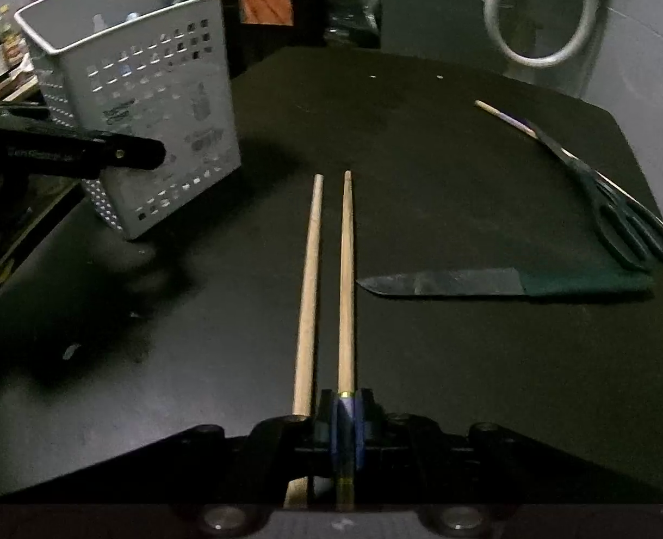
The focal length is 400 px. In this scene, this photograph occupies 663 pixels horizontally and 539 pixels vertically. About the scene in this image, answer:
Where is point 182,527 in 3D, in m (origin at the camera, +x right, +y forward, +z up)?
(-0.022, 0.048, -0.037)

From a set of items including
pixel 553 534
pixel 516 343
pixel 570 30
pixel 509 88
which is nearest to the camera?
pixel 553 534

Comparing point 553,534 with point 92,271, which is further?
point 92,271

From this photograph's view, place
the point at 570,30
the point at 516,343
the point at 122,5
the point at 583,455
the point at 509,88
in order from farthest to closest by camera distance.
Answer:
the point at 570,30
the point at 509,88
the point at 122,5
the point at 516,343
the point at 583,455

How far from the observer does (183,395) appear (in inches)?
6.98

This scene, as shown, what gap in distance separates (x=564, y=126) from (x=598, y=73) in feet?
0.933

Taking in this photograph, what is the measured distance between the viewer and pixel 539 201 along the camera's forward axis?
0.274m

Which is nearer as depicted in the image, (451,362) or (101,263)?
(451,362)

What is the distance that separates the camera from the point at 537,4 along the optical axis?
560 mm

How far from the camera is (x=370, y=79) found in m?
0.443

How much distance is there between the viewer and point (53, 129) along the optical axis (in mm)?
149

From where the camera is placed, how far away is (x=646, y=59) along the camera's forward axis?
1.035ft

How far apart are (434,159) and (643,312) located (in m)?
0.197

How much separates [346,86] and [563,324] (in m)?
0.349

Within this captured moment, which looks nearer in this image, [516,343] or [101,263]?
[516,343]

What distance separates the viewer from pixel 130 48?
183mm

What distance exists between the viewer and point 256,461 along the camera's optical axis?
7.3 centimetres

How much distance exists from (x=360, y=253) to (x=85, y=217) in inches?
8.71

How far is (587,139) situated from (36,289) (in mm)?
520

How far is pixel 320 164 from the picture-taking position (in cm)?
30.8

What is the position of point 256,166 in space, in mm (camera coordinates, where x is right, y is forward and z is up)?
(-59, 310, 82)

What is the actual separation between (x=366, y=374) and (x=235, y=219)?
0.141 m

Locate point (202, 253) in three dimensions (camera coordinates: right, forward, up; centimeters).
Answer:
(-8.1, 24.3, 1.0)
